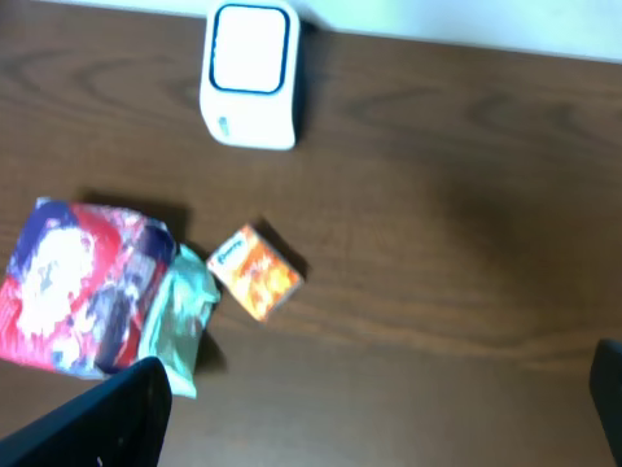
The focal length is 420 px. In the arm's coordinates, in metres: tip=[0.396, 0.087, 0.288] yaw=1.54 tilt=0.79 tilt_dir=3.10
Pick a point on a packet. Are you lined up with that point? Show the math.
Packet: at (58, 323)
Going straight down, the gripper lands at: (366, 391)
Gap right in the picture ≈ -0.240 m
Gap up in the picture ≈ 0.047 m
Picture right, in the arm's axes = (cos(yaw), sin(yaw)) = (cos(1.54), sin(1.54)) = (0.031, 1.000)
Picture up, in the arm's axes = (-sin(yaw), cos(yaw)) = (-1.000, 0.031)
Move = gap right · picture right + gap up · picture up = -0.240 · (0.031, 1.000) + 0.047 · (-1.000, 0.031) = (-0.054, -0.239) m
Target = tip + move = (0.396, 0.087) + (-0.054, -0.239) = (0.342, -0.152) m
Length of the move = √((-0.054)² + (-0.239)²) = 0.245 m
Lined up (within 0.02 m)? 0.245 ≥ 0.02, so no
